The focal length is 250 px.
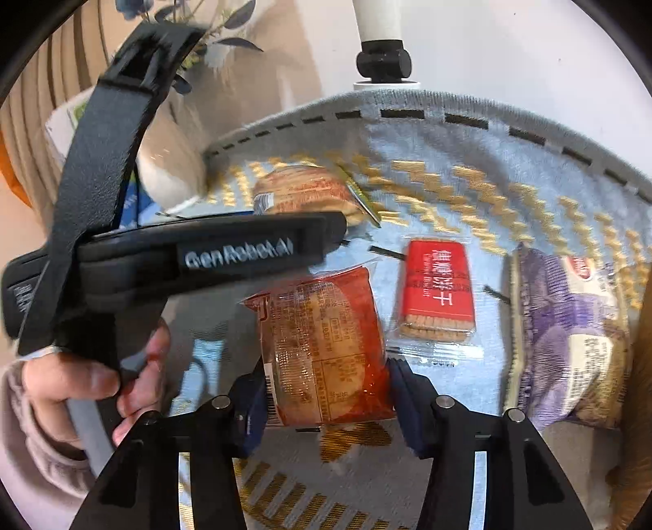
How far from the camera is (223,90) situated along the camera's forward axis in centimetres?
24.6

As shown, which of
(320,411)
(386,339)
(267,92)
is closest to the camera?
(320,411)

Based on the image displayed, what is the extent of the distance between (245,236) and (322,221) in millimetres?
27

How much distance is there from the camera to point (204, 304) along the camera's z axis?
173 millimetres

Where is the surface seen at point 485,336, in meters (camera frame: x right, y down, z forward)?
(0.091, 0.028, 0.123)

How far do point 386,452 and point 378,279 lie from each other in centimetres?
9.5

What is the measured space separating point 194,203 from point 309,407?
0.994 ft

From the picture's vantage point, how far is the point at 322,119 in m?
0.161

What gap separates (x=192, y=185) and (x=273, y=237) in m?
0.275

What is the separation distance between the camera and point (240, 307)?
6.56 inches

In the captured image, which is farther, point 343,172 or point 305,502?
point 343,172

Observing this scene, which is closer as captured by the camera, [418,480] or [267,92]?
[418,480]

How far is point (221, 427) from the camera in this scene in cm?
6.4

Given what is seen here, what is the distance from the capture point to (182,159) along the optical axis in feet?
0.776

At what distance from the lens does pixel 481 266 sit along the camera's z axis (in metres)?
0.139

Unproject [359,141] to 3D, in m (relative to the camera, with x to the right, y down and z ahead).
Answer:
(0.022, -0.105, 0.157)

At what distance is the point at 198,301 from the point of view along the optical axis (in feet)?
0.577

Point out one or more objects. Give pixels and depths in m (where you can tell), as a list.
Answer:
- purple packet [571,326]
- red caramel-biscuit pack [438,285]
- grey-blue woven cloth [469,135]: 0.111 m
